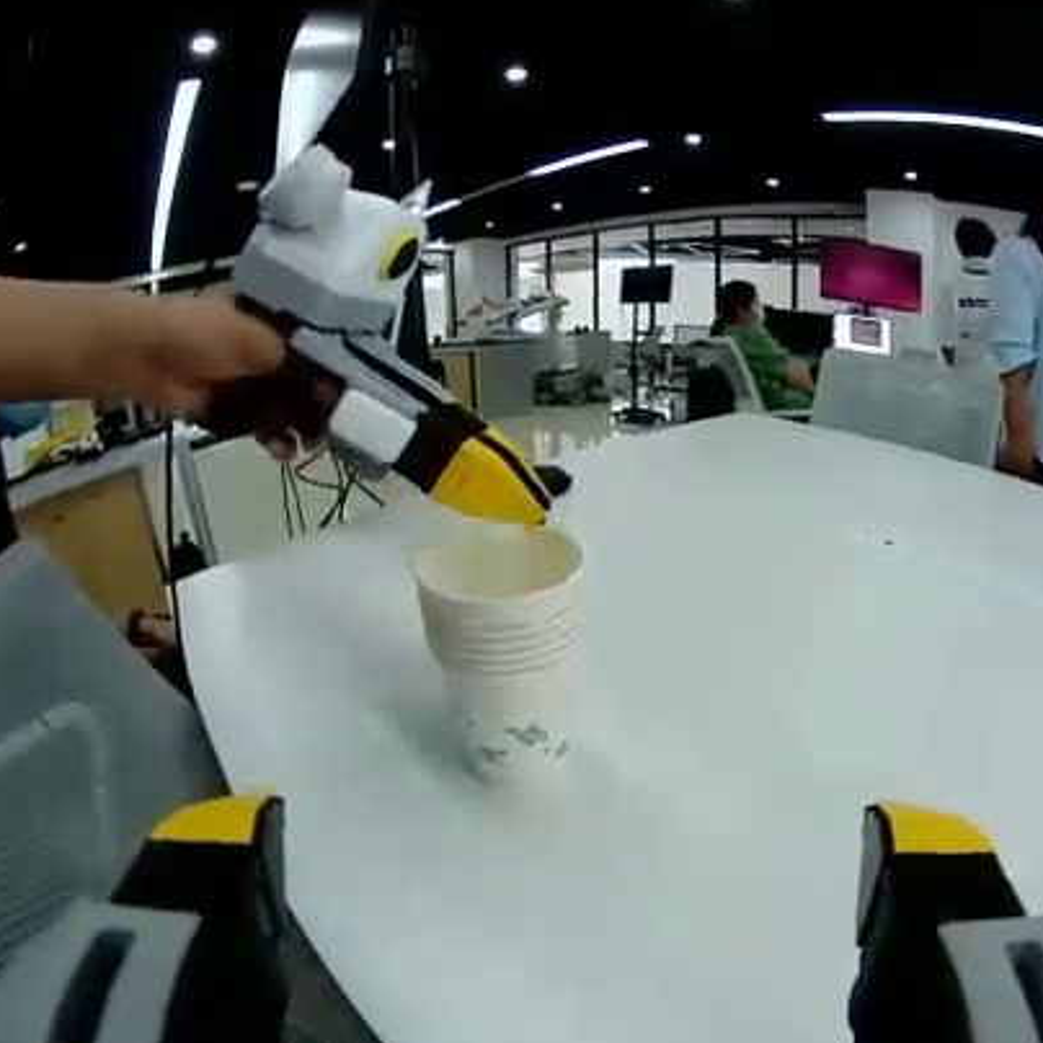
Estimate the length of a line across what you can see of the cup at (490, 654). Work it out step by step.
True size ≈ 5.8 cm
Endpoints: (435, 654), (579, 654)
Size in pixels = 579 - 435 = 144 px
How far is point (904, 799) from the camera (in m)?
0.223
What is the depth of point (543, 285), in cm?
533.8
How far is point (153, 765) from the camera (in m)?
0.225
